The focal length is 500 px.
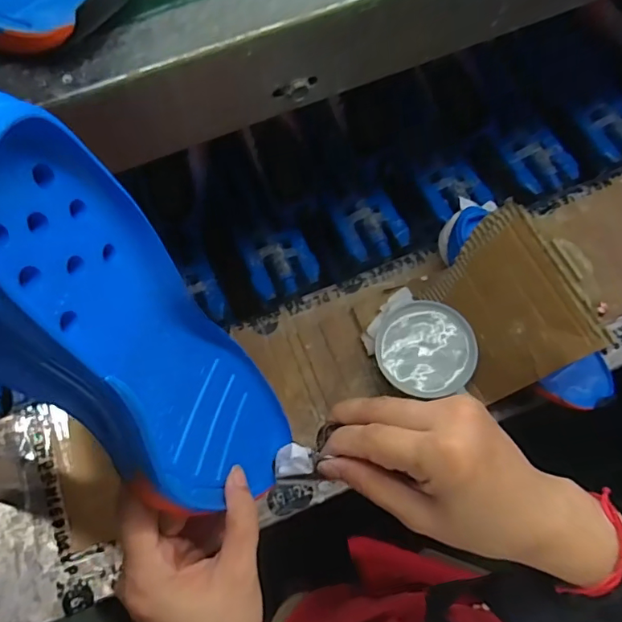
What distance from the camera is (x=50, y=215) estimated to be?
7.03 inches

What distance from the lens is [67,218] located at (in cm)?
18.6

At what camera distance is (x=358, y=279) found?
64.5 cm

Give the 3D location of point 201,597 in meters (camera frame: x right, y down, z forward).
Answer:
(-0.054, 0.142, 0.246)

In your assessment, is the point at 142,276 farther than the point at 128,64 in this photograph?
No

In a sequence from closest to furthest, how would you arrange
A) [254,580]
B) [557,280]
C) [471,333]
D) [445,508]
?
1. [445,508]
2. [254,580]
3. [557,280]
4. [471,333]

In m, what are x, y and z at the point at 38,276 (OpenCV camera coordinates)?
(-0.094, -0.012, 0.172)

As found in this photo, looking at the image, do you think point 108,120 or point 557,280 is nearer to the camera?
point 108,120

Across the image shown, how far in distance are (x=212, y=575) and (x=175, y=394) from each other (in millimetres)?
97

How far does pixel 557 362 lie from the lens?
0.496 meters

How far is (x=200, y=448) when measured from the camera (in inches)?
10.63

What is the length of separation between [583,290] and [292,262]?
0.365 m

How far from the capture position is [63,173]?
184 mm

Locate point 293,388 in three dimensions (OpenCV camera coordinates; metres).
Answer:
(-0.021, 0.094, 0.600)

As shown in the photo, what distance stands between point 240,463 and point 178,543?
0.055 m

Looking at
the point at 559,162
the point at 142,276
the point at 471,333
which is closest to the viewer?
the point at 142,276

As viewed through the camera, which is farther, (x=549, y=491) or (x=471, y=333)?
(x=471, y=333)

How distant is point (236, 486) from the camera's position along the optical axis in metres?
0.287

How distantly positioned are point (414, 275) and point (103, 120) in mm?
430

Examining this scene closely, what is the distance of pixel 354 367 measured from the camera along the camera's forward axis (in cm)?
60.4

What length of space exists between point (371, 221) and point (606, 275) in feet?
1.009

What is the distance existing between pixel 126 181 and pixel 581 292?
517mm

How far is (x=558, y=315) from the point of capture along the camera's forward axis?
1.627 feet
